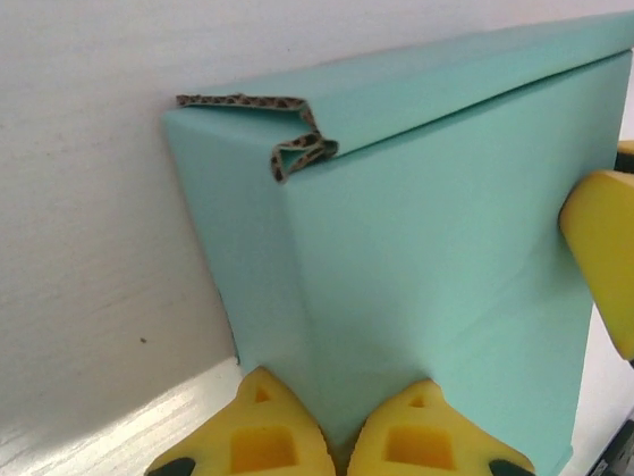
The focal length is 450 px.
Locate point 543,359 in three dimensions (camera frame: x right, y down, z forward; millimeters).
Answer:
(63, 34, 121)

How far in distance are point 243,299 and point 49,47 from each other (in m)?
0.05

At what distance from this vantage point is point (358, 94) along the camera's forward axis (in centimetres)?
5.8

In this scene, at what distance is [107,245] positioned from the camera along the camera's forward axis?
0.08 metres

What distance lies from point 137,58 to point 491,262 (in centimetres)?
7.5

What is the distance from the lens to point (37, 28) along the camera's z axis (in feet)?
0.21

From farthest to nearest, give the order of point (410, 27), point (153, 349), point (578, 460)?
point (578, 460) > point (410, 27) > point (153, 349)

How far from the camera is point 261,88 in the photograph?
2.84 inches

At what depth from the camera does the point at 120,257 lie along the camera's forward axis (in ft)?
0.26

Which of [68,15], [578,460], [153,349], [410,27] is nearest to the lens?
[68,15]

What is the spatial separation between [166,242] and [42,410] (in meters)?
0.04

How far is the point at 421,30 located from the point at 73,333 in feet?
0.34

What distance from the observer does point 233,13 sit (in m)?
0.08

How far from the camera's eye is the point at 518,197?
8.9cm

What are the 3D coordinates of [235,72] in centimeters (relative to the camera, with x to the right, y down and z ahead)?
(-1.5, -3.1, 8.4)

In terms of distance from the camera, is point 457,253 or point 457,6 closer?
point 457,253

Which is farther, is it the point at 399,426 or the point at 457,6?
the point at 457,6

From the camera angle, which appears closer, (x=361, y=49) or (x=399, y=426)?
(x=399, y=426)

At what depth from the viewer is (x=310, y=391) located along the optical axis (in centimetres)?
7.4

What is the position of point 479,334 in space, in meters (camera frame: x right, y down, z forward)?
(0.035, 0.021, 0.095)

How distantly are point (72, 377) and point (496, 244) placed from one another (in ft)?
0.28

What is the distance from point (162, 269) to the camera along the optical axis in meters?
0.09
